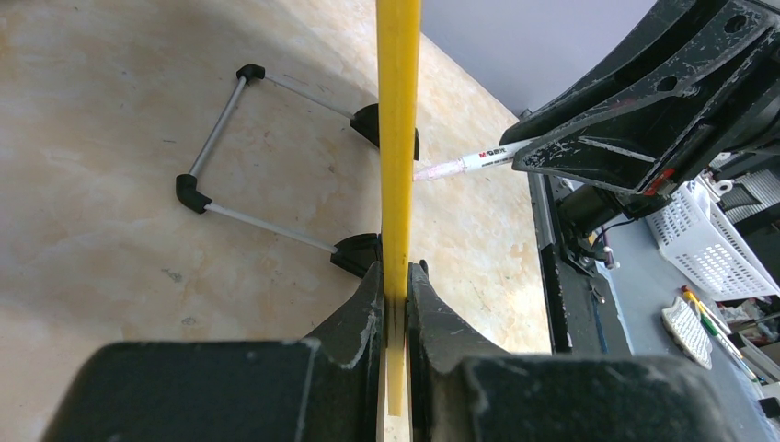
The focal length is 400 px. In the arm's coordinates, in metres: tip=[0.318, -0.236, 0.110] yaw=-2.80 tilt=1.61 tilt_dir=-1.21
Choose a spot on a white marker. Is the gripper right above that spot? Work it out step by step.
White marker: at (494, 157)
Spot straight below the gripper: (292, 366)
Offset right in the image ≈ 0.052 m
Offset up in the image ≈ 0.088 m
Image right, in the arm's axes = (cos(yaw), sin(yaw)) = (cos(-2.80), sin(-2.80)) = (-0.942, -0.335)
Image up, in the arm's axes = (-sin(yaw), cos(yaw)) = (0.335, -0.942)
Move = offset right × image right + offset up × image up = 0.052 × (-0.942, -0.335) + 0.088 × (0.335, -0.942) = (-0.020, -0.100) m
Target = tip + move = (0.318, -0.236) + (-0.020, -0.100) = (0.298, -0.336) m
Length of the move = √((-0.020)² + (-0.100)²) = 0.102 m
Lined up (within 0.02 m)? 0.102 ≥ 0.02, so no
